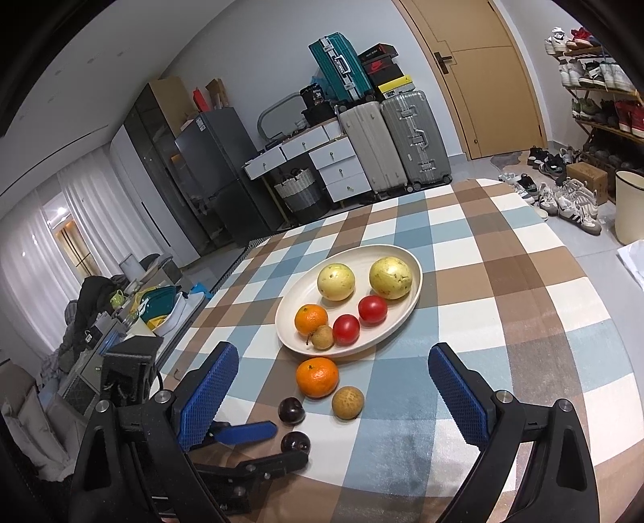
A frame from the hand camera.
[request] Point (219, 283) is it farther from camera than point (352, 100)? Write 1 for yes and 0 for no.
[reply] 1
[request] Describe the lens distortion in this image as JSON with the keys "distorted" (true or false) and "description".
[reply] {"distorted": true, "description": "The view is wide-angle, fisheye-like, with straight edges bending and dark curved areas at the corners."}
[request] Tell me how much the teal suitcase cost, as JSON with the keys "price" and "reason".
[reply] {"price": null, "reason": "The photo can't show what the suitcase cost, and no price is visible."}
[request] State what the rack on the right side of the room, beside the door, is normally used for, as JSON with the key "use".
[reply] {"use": "storing and organizing shoes"}
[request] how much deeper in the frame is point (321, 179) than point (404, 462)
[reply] ~2.04 metres
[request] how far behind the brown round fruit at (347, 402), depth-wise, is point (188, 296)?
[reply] ~0.79 metres
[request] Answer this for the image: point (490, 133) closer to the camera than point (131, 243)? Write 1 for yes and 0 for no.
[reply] 1
